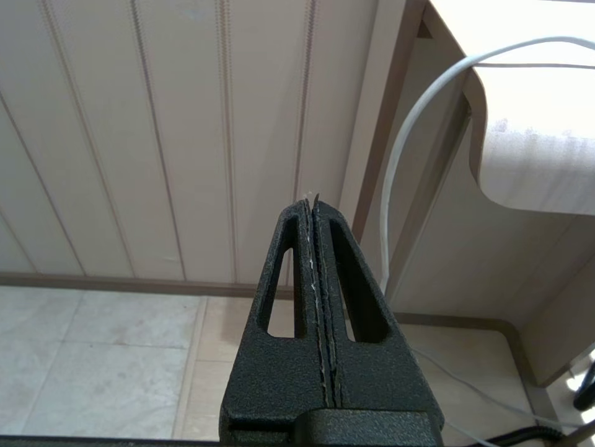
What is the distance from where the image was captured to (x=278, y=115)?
63.3 centimetres

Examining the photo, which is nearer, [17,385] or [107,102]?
[107,102]

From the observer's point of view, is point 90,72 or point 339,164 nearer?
point 90,72

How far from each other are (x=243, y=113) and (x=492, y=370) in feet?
2.401

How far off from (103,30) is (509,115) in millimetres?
526

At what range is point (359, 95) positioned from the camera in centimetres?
61.3

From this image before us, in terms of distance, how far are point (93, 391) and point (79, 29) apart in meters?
0.640

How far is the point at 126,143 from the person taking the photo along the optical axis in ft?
2.154

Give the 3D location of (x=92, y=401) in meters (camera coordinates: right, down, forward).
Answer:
(-0.395, 0.342, 0.736)

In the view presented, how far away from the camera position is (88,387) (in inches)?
29.61

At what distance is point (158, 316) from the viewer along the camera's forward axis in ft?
2.871

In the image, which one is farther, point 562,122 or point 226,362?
point 226,362

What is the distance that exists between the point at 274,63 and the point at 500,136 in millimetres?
410

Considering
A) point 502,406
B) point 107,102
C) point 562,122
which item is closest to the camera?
point 562,122

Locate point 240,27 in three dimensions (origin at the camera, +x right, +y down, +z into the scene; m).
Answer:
(-0.078, -0.264, 0.540)

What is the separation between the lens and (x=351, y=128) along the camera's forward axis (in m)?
0.653

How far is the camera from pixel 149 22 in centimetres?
52.8

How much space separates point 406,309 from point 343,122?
1.570ft

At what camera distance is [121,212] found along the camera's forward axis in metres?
0.760

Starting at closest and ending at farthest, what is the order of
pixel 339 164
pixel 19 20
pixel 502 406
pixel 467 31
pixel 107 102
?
1. pixel 467 31
2. pixel 19 20
3. pixel 107 102
4. pixel 339 164
5. pixel 502 406

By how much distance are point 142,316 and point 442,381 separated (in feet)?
2.157

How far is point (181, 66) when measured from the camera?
57.2 centimetres

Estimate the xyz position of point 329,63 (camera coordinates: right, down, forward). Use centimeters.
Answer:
(4.4, -22.9, 57.8)
